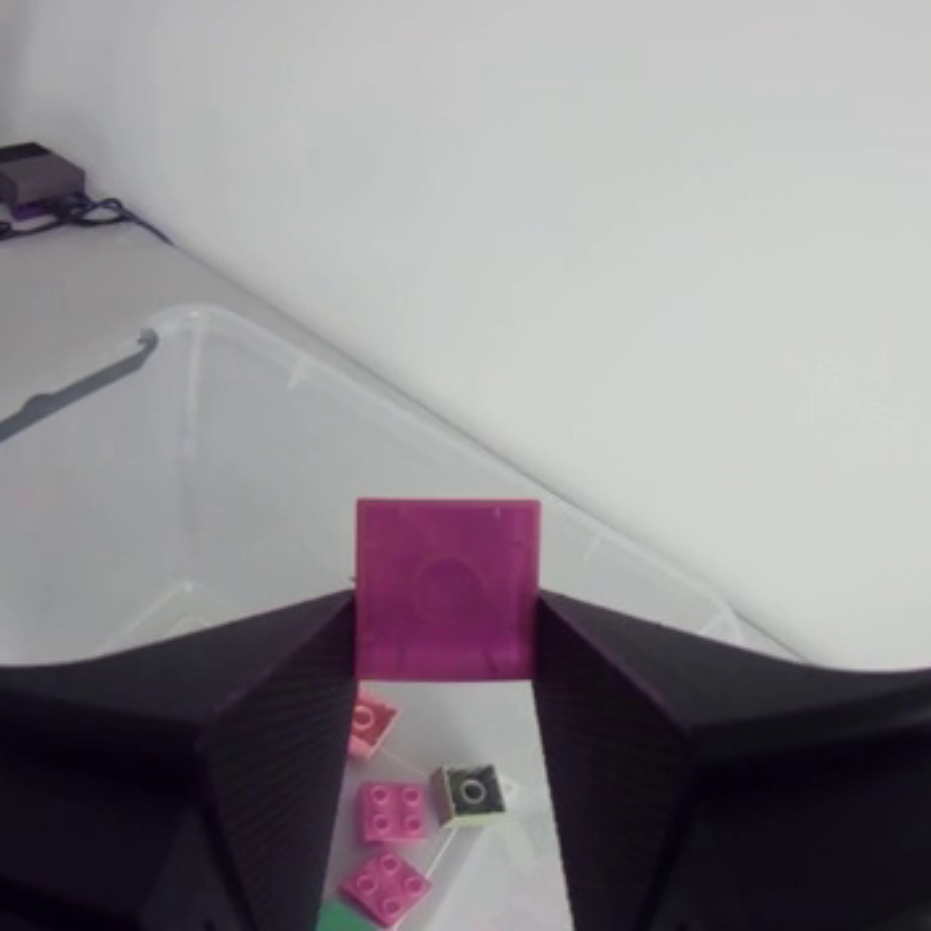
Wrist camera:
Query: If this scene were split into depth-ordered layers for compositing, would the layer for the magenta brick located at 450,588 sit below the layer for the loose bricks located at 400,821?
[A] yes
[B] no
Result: B
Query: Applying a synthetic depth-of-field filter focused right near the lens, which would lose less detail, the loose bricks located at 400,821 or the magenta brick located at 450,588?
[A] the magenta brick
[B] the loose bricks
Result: A
